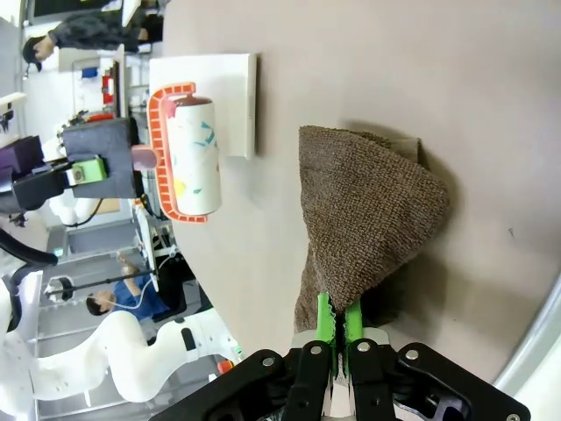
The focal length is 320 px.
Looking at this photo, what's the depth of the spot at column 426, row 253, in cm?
16.6 cm
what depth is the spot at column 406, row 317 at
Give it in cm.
18.6 cm
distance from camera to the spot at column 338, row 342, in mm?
126 mm
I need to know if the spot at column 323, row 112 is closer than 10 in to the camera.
yes
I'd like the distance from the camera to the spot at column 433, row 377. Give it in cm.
7.6 cm
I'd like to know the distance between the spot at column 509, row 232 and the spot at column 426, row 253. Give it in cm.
5.3 cm
